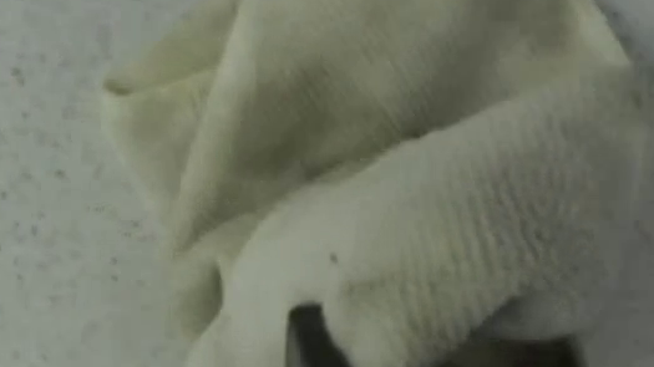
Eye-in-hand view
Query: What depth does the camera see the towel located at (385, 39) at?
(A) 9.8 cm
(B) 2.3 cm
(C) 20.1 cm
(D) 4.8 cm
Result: C
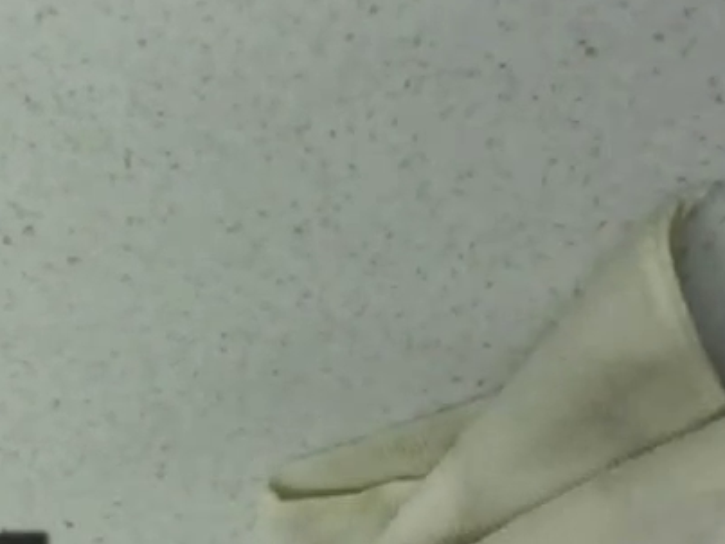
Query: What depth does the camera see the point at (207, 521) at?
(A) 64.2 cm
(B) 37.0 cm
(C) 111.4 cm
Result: B
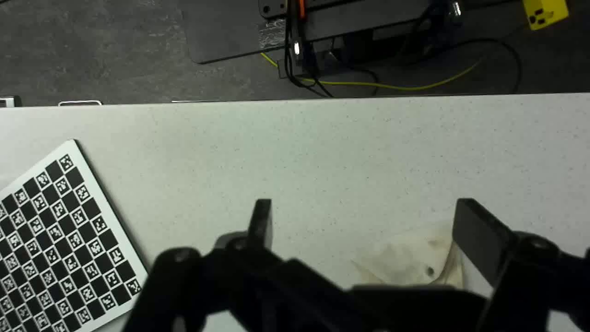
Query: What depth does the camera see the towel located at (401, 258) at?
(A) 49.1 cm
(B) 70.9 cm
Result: A
